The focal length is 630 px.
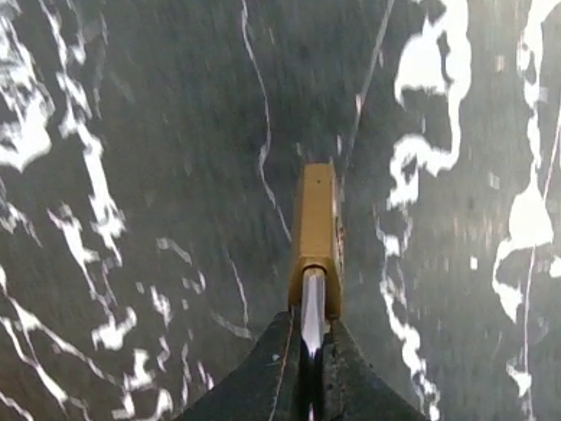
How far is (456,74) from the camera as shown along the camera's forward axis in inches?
7.34

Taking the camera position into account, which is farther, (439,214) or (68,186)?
(68,186)

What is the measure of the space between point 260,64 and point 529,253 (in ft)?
0.35

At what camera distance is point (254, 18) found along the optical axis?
19.2 cm

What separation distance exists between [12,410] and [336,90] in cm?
19.2

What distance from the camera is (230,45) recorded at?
0.644 feet

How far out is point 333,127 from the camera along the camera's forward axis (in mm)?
199

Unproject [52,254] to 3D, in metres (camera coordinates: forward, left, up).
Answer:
(0.234, 0.083, -0.016)

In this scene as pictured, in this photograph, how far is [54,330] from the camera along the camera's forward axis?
247 mm

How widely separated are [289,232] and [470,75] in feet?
0.26

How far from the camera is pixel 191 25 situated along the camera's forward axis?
7.73 inches

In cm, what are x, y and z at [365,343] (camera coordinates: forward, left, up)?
(22.5, -3.1, -4.9)

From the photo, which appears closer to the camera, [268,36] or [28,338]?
[268,36]

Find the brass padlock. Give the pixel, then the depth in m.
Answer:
(315, 235), 0.142 m

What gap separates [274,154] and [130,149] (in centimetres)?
4.9

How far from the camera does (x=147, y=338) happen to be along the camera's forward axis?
24.1 cm

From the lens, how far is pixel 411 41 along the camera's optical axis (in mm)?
186

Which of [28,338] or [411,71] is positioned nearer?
[411,71]
